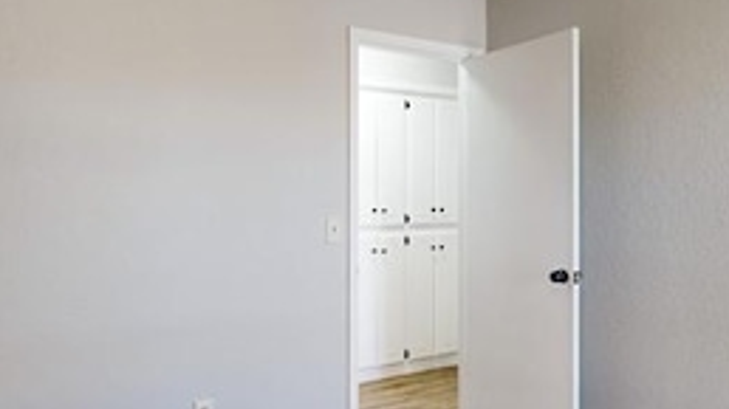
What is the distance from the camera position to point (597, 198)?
3.06 metres

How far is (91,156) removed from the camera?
2.47 metres

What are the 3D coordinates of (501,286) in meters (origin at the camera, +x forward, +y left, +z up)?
(3.31, -0.66, -0.39)

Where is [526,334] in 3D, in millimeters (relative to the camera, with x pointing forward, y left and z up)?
(3158, -747, -595)

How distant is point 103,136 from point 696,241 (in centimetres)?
230

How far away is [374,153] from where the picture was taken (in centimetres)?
448

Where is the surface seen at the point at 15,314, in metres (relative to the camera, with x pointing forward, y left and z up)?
(2.33, 1.19, -0.37)

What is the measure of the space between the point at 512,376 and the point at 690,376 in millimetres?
797

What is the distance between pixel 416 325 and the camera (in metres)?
4.64

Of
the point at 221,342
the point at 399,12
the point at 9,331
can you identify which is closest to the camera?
the point at 9,331

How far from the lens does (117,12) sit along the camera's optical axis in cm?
252

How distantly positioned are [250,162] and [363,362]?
80.2 inches

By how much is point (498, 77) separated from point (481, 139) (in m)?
0.33

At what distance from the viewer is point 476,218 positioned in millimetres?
3477

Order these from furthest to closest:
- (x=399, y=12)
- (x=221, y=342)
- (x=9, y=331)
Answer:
(x=399, y=12) → (x=221, y=342) → (x=9, y=331)

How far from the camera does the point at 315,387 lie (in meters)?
3.03

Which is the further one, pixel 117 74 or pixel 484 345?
pixel 484 345

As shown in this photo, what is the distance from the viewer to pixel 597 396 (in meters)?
3.08

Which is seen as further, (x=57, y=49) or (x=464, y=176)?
(x=464, y=176)

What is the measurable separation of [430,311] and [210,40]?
8.68 ft

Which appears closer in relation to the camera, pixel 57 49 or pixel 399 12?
pixel 57 49

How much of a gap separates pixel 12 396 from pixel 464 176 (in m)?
2.25

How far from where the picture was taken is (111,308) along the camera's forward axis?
2.51m
